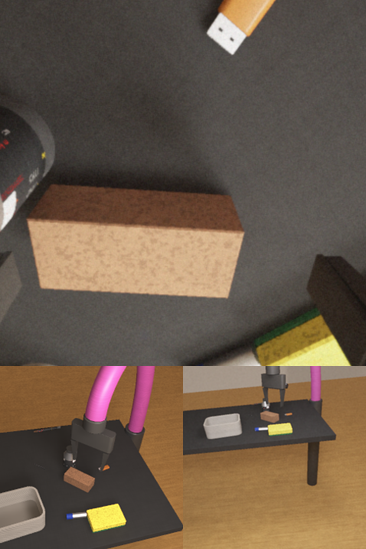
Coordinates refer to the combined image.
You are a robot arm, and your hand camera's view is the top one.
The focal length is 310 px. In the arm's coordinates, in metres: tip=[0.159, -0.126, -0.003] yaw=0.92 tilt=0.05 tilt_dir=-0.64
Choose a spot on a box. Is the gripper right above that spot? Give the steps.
Box: pixel (135, 240)
Spot straight below the gripper: (165, 174)
Offset right in the image ≈ -0.014 m
Offset up in the image ≈ -0.018 m
Image right, in the arm's axes = (cos(yaw), sin(yaw)) = (cos(0.92), sin(0.92)) = (0.606, 0.796)
Image up, in the arm's axes = (-sin(yaw), cos(yaw)) = (-0.796, 0.606)
Move = offset right * image right + offset up * image up = -0.014 * (0.606, 0.796) + (-0.018) * (-0.796, 0.606) = (0.006, -0.022) m
New position = tip + move = (0.159, -0.126) + (0.006, -0.022) = (0.165, -0.148) m
Length of the move = sqrt(0.006^2 + (-0.022)^2) = 0.023 m
Lined up (within 0.02 m)? 0.023 >= 0.02, so no
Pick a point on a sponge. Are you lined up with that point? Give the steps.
Sponge: pixel (318, 354)
Spot straight below the gripper: (165, 174)
Offset right in the image ≈ 0.107 m
Offset up in the image ≈ -0.122 m
Image right, in the arm's axes = (cos(yaw), sin(yaw)) = (cos(0.92), sin(0.92)) = (0.606, 0.796)
Image up, in the arm's axes = (-sin(yaw), cos(yaw)) = (-0.796, 0.606)
Move = offset right * image right + offset up * image up = 0.107 * (0.606, 0.796) + (-0.122) * (-0.796, 0.606) = (0.162, 0.011) m
New position = tip + move = (0.159, -0.126) + (0.162, 0.011) = (0.321, -0.115) m
Length of the move = sqrt(0.162^2 + 0.011^2) = 0.162 m
Lined up (within 0.02 m)? 0.162 >= 0.02, so no
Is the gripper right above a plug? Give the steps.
Plug: pixel (244, 9)
Spot straight below the gripper: (165, 174)
Offset right in the image ≈ 0.031 m
Offset up in the image ≈ 0.076 m
Image right, in the arm's axes = (cos(yaw), sin(yaw)) = (cos(0.92), sin(0.92)) = (0.606, 0.796)
Image up, in the arm's axes = (-sin(yaw), cos(yaw)) = (-0.796, 0.606)
Move = offset right * image right + offset up * image up = 0.031 * (0.606, 0.796) + 0.076 * (-0.796, 0.606) = (-0.042, 0.071) m
New position = tip + move = (0.159, -0.126) + (-0.042, 0.071) = (0.117, -0.055) m
Length of the move = sqrt((-0.042)^2 + 0.071^2) = 0.082 m
Lined up (within 0.02 m)? 0.082 >= 0.02, so no
